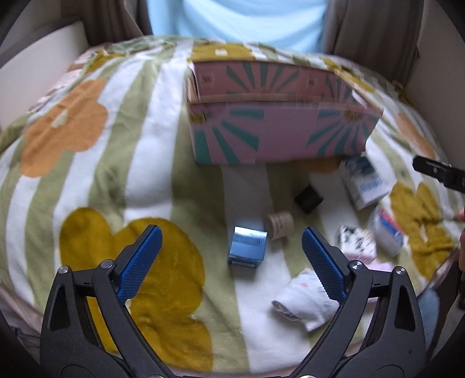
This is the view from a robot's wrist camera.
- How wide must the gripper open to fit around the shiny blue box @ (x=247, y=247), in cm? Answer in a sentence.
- Measured across, the shiny blue box @ (x=247, y=247) comes to 3.7 cm.
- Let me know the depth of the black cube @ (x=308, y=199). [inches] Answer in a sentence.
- The camera sees the black cube @ (x=308, y=199) at a depth of 9.2 in.
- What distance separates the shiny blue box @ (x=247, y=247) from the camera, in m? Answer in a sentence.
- Relative to the camera, the shiny blue box @ (x=247, y=247) sits at a depth of 0.179 m.
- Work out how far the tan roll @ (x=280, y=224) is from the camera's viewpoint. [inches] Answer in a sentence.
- From the lens, the tan roll @ (x=280, y=224) is about 8.1 in away.
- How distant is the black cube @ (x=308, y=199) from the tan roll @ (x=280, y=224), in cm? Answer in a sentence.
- The distance of the tan roll @ (x=280, y=224) from the black cube @ (x=308, y=199) is about 6.2 cm.
